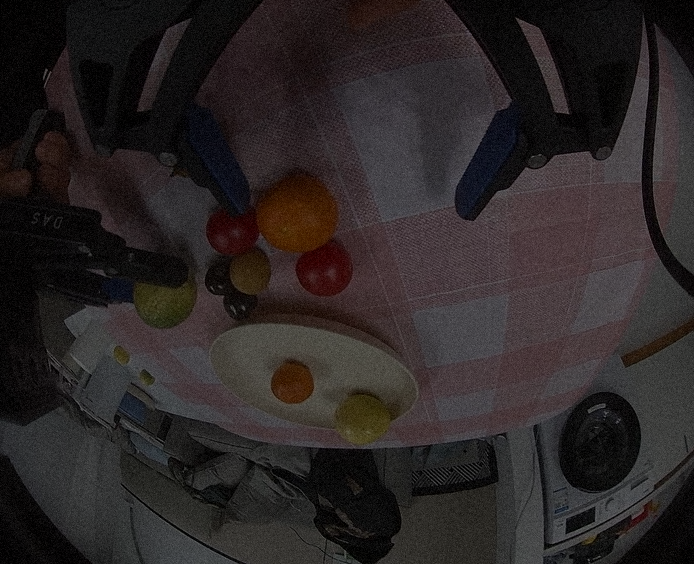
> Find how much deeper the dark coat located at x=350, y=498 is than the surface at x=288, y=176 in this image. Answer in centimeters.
57.1 centimeters.
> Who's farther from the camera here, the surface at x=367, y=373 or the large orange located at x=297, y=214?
The surface at x=367, y=373.
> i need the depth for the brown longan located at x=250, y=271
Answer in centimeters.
14.8 centimeters.
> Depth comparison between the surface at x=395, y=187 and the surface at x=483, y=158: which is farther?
The surface at x=395, y=187.
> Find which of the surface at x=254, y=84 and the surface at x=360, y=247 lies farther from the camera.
The surface at x=360, y=247.
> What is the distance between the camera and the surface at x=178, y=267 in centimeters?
13.5 centimeters.
